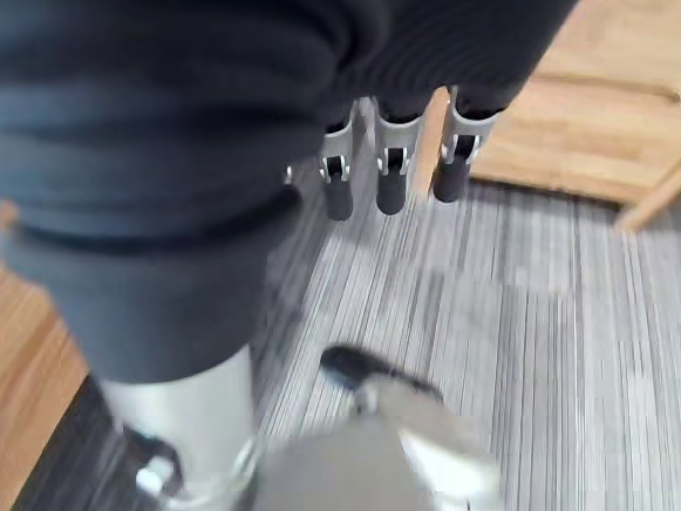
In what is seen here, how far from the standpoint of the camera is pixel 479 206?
0.791 metres

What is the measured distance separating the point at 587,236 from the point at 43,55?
891 millimetres

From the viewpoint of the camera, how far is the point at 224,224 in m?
0.070

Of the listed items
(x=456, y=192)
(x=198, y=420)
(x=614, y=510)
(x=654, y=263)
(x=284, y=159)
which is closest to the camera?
(x=284, y=159)

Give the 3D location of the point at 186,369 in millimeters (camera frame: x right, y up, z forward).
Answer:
(-37, -27, 86)

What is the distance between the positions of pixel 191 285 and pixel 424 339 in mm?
619

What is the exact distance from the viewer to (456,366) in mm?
627

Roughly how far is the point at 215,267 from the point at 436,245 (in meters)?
0.702

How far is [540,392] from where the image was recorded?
61.2cm

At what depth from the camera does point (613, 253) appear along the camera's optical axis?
2.450ft

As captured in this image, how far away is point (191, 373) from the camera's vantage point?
3.44 inches

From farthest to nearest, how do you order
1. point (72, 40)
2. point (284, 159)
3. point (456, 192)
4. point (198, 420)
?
1. point (456, 192)
2. point (198, 420)
3. point (284, 159)
4. point (72, 40)

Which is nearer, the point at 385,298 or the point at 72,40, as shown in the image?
the point at 72,40

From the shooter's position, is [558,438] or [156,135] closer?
[156,135]

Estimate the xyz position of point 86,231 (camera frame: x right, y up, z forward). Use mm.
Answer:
(-44, 4, 63)

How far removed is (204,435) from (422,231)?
2.262ft

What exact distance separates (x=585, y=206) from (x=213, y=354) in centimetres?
90.1

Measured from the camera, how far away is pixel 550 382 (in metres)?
0.621

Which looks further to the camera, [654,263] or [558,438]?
[654,263]

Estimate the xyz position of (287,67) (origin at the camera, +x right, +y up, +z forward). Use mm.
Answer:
(-9, 31, 61)

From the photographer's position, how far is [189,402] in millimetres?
92

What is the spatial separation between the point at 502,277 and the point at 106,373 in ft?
2.381

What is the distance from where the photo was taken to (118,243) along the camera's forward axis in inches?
2.53
